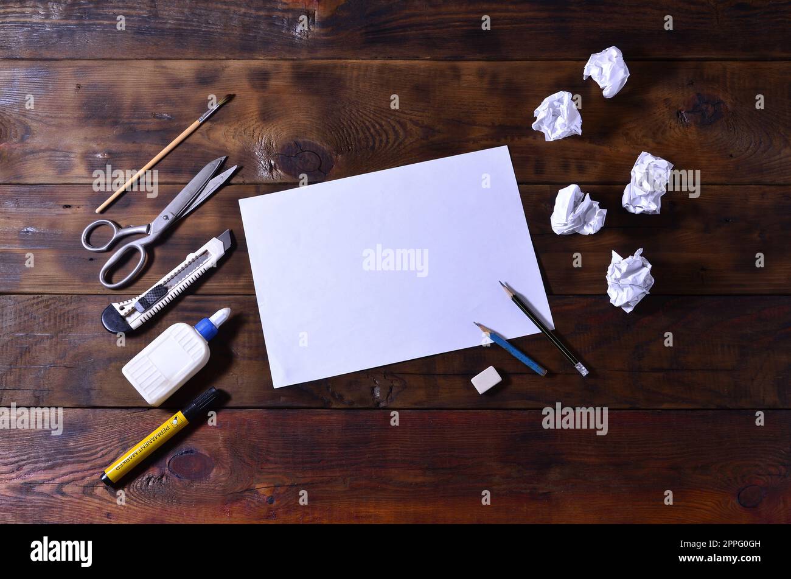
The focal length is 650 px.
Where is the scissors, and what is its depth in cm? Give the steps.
Location: (157, 224)
Edge pixels: (100, 272), (236, 166)
Apparent size = √((236 − 100)² + (272 − 166)²) = 172 px
Real size ≈ 18.2 cm
Depth = focal length × real size / apparent size = 650 × 18.2 / 172 = 68.8 cm
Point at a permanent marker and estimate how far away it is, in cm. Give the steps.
Location: (158, 436)
Edge pixels: (102, 481), (216, 391)
Apparent size = √((216 − 102)² + (481 − 391)²) = 145 px
Real size ≈ 15.0 cm
Depth = focal length × real size / apparent size = 650 × 15.0 / 145 = 67.2 cm
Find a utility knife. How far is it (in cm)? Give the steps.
Location: (165, 288)
Edge pixels: (108, 330), (229, 239)
Apparent size = √((229 − 108)² + (330 − 239)²) = 151 px
Real size ≈ 15.8 cm
Depth = focal length × real size / apparent size = 650 × 15.8 / 151 = 68.0 cm
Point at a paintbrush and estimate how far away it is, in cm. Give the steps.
Location: (165, 151)
Edge pixels: (97, 211), (231, 94)
Apparent size = √((231 − 97)² + (211 − 94)²) = 178 px
Real size ≈ 19.1 cm
Depth = focal length × real size / apparent size = 650 × 19.1 / 178 = 69.7 cm
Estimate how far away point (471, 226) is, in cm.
70.4
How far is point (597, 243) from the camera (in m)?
0.70
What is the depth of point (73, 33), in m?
0.71
